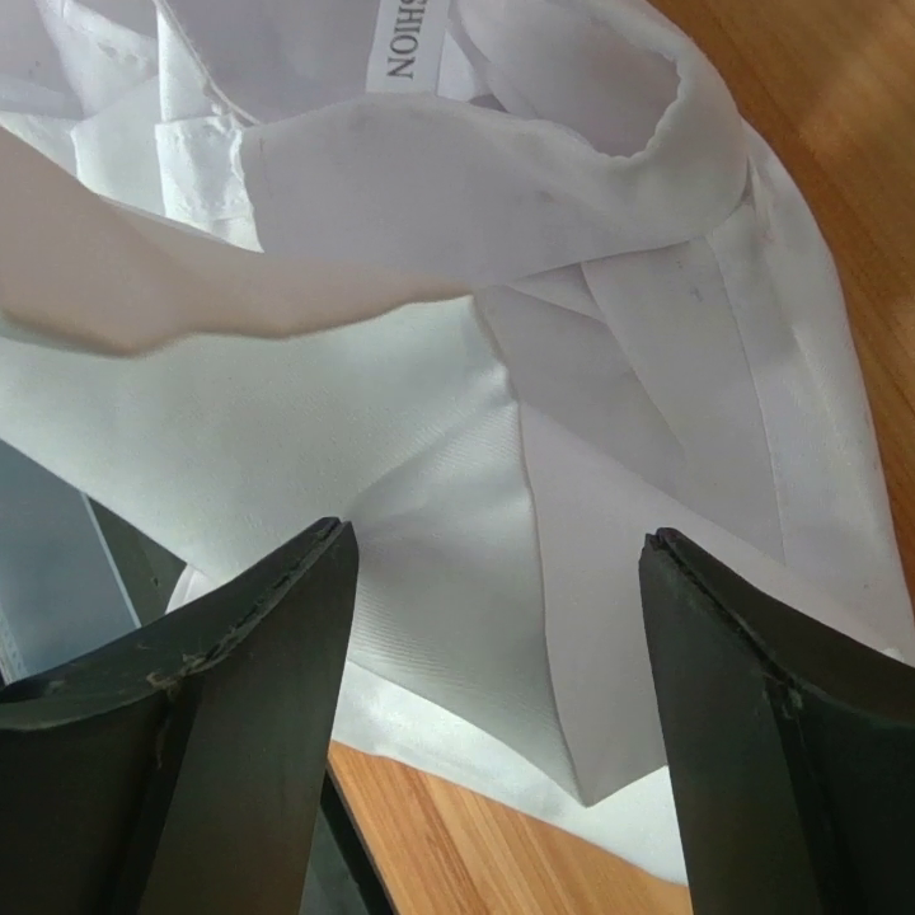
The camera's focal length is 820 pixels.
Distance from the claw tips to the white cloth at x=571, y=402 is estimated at 47 millimeters.
